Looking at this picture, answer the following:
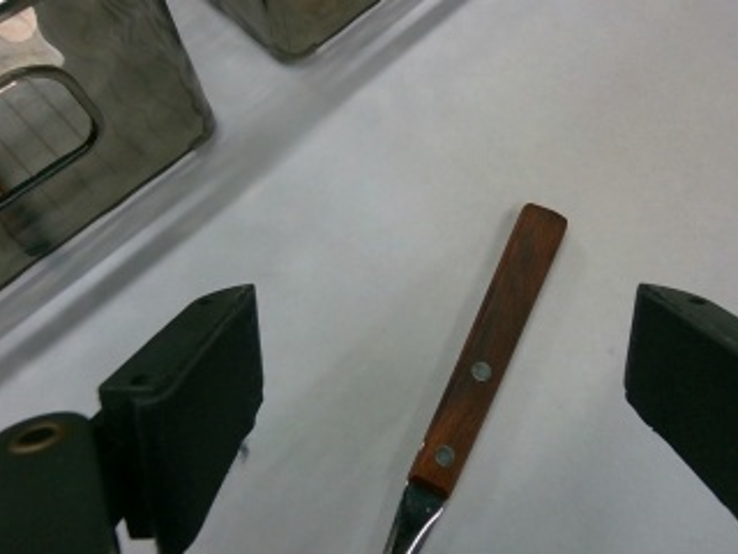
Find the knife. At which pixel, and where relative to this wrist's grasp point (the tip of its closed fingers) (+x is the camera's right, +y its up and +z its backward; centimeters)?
[490, 347], offset (2.0, -1.4, -4.1)

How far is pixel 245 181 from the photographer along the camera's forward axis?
0.180m

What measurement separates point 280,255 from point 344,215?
0.085 ft

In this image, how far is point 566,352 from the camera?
0.525ft

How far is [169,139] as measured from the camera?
0.169 metres

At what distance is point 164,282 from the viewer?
16.9 centimetres

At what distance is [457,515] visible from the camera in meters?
0.145

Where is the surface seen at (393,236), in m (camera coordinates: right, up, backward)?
(0.009, 0.014, -0.174)

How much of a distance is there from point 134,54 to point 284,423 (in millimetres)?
111

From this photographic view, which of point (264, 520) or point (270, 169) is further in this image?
point (270, 169)

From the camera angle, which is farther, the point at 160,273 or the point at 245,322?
the point at 160,273

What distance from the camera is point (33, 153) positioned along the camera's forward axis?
180 millimetres

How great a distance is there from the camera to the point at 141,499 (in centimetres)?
6.7

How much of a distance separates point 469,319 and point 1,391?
0.145 m

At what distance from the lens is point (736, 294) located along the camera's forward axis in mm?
165

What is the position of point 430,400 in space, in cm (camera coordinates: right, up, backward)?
(1.9, -3.9, -15.6)

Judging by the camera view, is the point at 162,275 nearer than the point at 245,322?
No

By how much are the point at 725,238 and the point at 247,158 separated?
17.6cm
